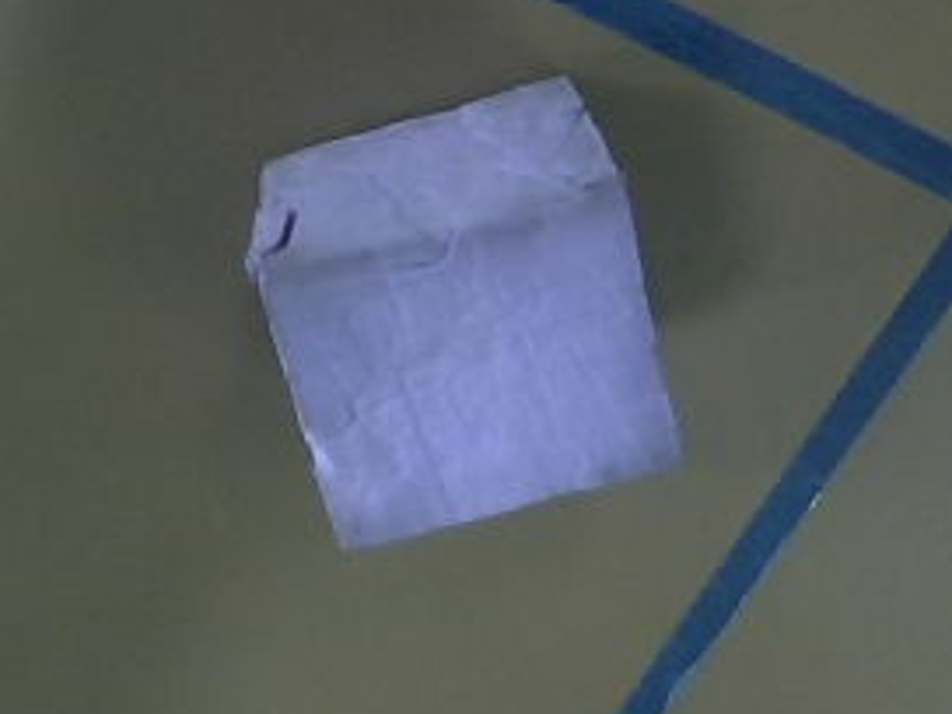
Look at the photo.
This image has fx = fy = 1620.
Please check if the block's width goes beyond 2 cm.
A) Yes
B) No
A) Yes
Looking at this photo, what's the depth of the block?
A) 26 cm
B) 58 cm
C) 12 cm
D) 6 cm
A) 26 cm
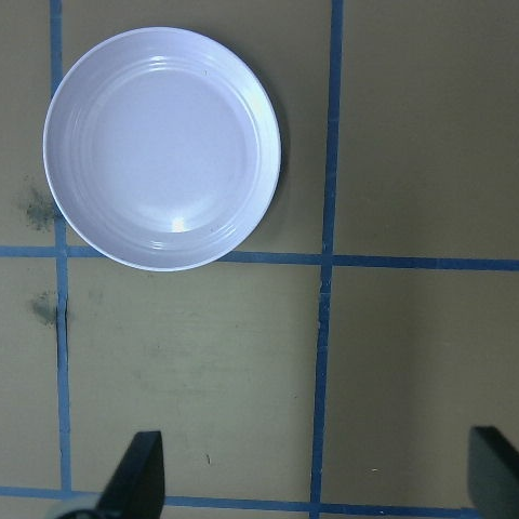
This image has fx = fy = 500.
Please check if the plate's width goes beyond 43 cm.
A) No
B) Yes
A) No
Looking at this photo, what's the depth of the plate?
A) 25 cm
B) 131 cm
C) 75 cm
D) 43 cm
D) 43 cm
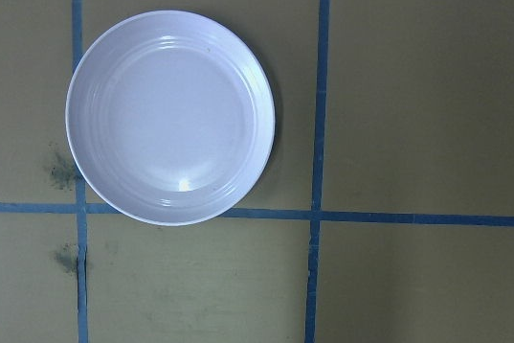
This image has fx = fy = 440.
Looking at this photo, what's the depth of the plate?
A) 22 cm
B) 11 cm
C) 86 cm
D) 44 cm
D) 44 cm
